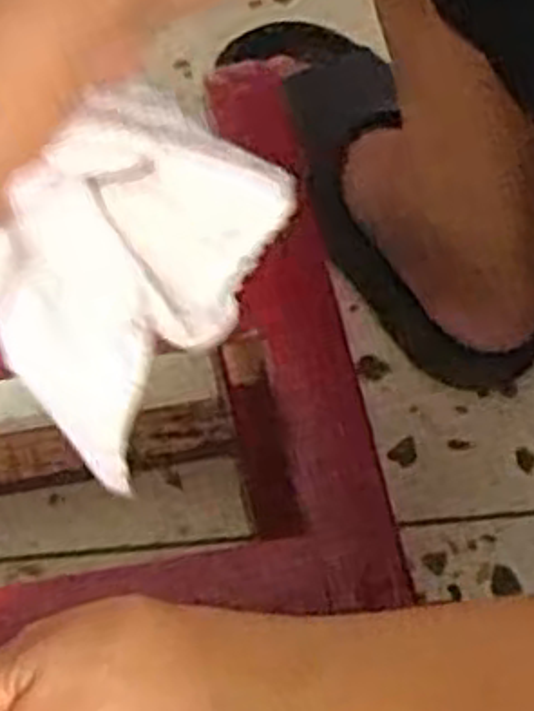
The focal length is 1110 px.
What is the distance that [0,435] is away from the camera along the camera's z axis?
0.622 metres

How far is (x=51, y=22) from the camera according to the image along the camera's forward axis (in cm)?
37.7

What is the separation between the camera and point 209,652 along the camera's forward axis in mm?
377

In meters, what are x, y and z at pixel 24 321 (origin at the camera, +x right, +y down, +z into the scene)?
(-0.103, -0.014, 0.472)

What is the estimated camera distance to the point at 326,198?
0.681 metres

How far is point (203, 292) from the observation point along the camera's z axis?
0.447 metres

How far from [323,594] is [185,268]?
0.475 ft

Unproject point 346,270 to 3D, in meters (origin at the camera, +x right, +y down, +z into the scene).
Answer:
(0.048, -0.050, 0.680)

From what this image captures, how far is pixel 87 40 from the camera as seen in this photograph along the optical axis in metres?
0.383

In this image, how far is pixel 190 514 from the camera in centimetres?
64.9

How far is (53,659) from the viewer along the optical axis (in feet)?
1.269

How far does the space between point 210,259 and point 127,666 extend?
0.160 meters

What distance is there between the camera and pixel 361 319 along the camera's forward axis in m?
0.700

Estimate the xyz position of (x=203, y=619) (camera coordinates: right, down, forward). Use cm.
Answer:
(-2.3, 9.4, 39.1)
